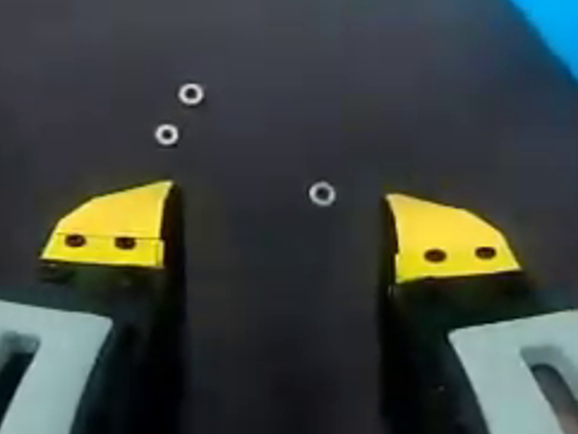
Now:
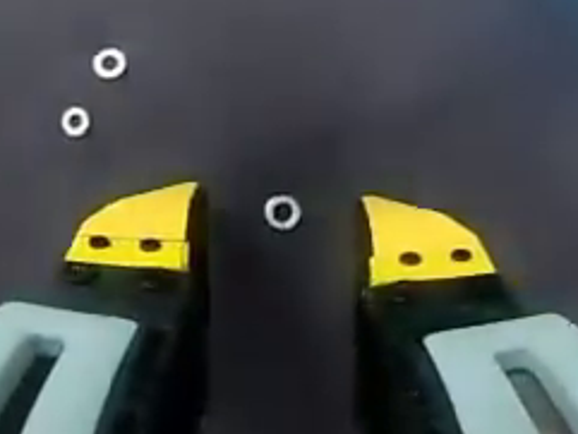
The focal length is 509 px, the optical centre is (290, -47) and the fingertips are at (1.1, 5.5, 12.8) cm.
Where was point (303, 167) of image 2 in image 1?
[331, 170]
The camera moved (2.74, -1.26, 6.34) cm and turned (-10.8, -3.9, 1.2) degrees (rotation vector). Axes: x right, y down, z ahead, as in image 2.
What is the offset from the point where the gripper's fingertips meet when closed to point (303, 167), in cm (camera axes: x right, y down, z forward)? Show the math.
Same point in image 1: (331, 170)
Lens distortion: noticeable, but triangulation still works here
With the camera's turn undone = (331, 170) rotated by (10.8, 3.9, -1.2) degrees = (366, 64)
Shift in y = 64 − 167 = -103 px
Pixels from centre = 64 − (-47) = 111 px
Depth = (focal length × move down − pixels from centre × move ahead) ÷ shift = (509 × (-1.26) − 111 × 6.34) ÷ (-103) = (-641.34 − 703.74) ÷ (-103) = -1345.08 ÷ (-103) = 13.1 cm
Right of the camera ≈ 0.3 cm
Down from the camera ≈ 5.8 cm
Offset = (right, down, depth) − fingertips = (0.3, 5.8, 13.1) − (1.1, 5.5, 12.8) = (-0.8, 0.3, 0.3) cm
Between the fingers? yes
